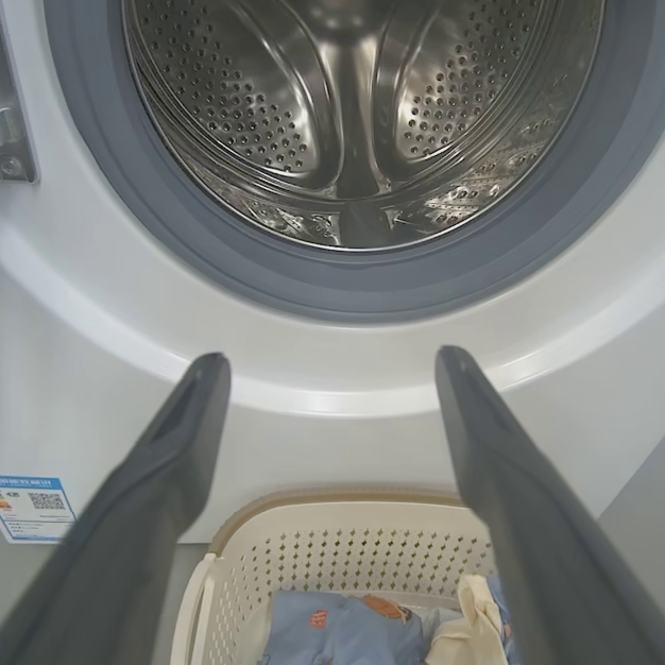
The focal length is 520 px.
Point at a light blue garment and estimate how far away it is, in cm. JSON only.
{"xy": [330, 629], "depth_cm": 38.8}
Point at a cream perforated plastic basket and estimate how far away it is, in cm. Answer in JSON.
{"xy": [387, 544], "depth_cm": 46.1}
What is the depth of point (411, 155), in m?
0.63
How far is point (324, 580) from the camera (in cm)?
47.2
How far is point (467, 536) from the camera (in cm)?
45.4
